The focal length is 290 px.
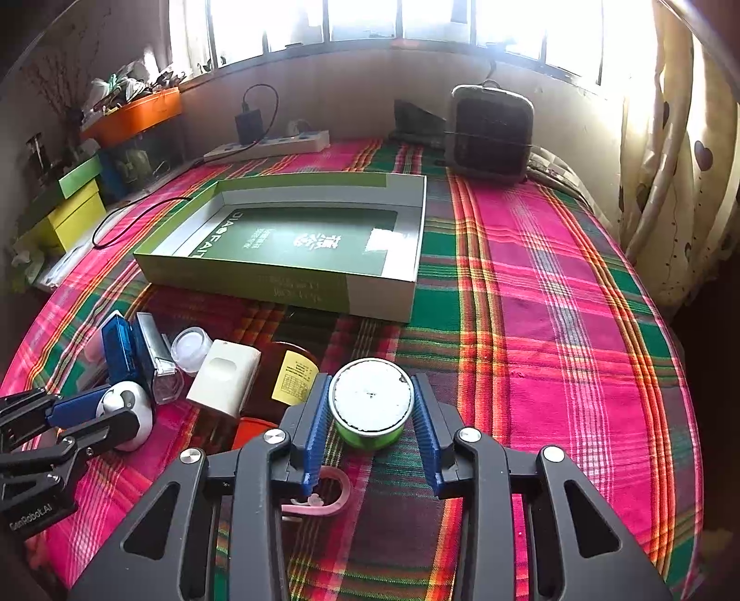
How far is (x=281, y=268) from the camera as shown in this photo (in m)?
0.161

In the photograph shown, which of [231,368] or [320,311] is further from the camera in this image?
[320,311]

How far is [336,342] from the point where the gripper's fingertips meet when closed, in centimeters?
4.5

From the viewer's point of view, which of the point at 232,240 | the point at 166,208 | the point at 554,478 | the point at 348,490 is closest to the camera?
the point at 554,478

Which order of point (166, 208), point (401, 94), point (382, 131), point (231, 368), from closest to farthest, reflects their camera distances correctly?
point (231, 368)
point (166, 208)
point (401, 94)
point (382, 131)

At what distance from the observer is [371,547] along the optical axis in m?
0.091

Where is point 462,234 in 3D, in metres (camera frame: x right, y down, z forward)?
(0.085, -0.068, 0.240)

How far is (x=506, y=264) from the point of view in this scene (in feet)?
0.695

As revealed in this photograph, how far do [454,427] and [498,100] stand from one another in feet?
1.203

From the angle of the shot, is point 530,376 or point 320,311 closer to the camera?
point 530,376

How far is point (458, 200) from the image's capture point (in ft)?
0.946

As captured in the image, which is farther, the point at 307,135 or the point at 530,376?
the point at 307,135

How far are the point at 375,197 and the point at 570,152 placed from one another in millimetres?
471

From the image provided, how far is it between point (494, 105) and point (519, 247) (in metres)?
0.198

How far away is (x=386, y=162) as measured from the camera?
383 mm

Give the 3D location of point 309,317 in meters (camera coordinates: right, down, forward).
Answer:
(-0.037, 0.004, 0.180)

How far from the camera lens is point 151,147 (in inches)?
16.83

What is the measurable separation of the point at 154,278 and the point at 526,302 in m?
0.307

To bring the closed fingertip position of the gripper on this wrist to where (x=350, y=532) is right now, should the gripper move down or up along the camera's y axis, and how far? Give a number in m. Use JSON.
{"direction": "down", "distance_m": 0.060}

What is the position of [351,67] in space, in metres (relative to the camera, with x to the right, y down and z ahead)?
(-0.031, -0.461, 0.393)

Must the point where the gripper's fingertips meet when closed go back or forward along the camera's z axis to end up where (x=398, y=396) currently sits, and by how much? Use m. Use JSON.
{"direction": "back", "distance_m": 0.023}

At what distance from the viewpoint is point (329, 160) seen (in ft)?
1.304

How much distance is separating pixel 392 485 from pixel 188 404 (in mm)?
121

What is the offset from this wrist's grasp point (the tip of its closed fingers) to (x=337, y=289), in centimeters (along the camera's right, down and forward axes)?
(-1.9, -4.9, 3.5)

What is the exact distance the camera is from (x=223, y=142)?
1.735 feet

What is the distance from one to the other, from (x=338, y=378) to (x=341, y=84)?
0.559 meters

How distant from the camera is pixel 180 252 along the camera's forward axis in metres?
0.238
